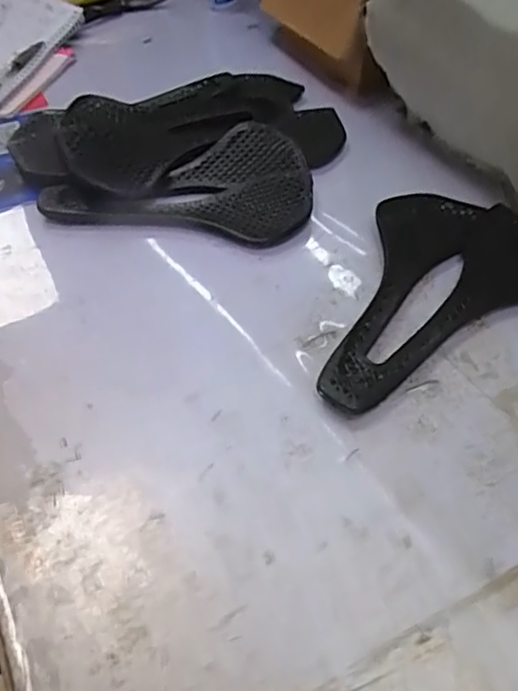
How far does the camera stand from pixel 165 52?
75.3 centimetres

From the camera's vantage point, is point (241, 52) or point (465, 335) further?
point (241, 52)

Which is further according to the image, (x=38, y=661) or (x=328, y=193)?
(x=328, y=193)

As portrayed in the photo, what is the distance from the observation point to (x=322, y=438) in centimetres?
37.2

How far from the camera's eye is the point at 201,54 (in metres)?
0.78

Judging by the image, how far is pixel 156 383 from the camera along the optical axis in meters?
0.40

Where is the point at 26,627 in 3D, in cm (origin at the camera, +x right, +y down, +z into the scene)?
(-11.6, 14.1, 30.4)

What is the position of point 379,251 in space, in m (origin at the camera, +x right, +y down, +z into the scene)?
(0.092, -0.072, 0.479)

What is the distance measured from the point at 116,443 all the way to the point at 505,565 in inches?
8.88

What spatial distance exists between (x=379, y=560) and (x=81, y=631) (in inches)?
6.12

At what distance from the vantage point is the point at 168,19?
79.4 centimetres

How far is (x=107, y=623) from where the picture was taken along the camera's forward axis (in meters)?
0.30

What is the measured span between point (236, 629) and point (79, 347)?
0.22 metres

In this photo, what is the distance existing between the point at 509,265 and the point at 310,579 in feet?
0.90

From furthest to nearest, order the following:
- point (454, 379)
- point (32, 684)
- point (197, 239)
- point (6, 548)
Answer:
point (197, 239) > point (454, 379) > point (6, 548) > point (32, 684)

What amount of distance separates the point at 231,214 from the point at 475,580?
0.32m

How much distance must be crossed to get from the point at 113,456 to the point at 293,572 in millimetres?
127

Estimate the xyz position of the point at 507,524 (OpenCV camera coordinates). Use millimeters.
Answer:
(133, 96, 335)

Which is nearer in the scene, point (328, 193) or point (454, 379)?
point (454, 379)

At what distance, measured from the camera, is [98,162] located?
51.5 centimetres

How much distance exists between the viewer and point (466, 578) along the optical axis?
31.6 centimetres

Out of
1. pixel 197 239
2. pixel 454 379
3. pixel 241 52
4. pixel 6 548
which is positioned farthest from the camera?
pixel 241 52

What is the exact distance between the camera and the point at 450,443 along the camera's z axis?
36.9cm
